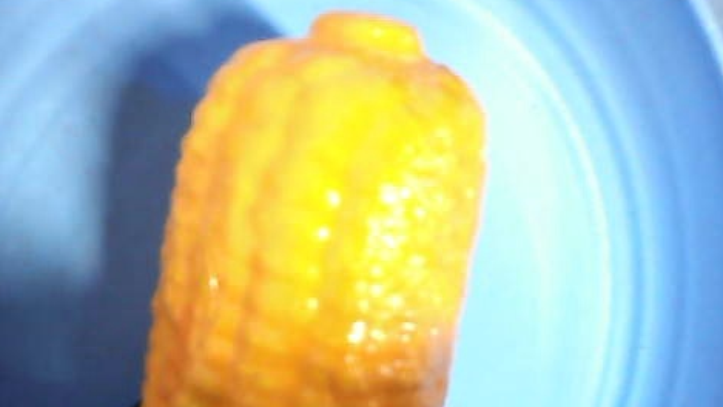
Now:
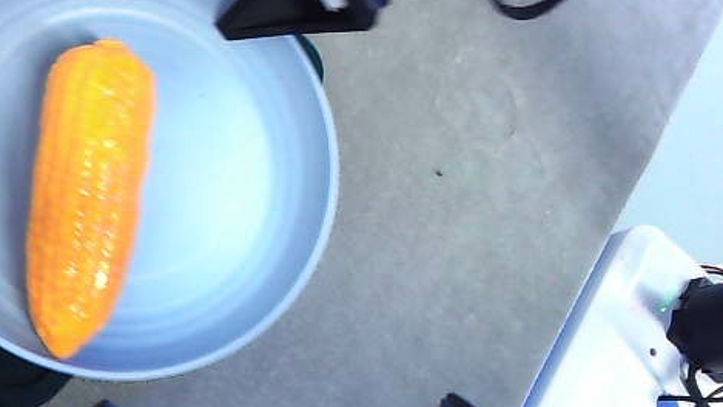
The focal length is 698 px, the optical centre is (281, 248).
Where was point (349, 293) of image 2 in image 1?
hidden
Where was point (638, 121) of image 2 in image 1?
out of view
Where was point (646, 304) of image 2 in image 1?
out of view
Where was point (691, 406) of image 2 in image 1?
out of view
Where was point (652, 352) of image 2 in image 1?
out of view
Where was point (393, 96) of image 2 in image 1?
out of view
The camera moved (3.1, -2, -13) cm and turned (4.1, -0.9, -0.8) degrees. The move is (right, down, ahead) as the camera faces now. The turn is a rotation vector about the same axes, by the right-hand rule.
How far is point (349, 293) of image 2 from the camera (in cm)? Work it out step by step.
Same point in image 1: hidden, so can't triangulate
Depth ≈ 40.8 cm
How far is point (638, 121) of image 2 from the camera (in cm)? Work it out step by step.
Same point in image 1: out of view, so can't triangulate
Depth ≈ 52.0 cm
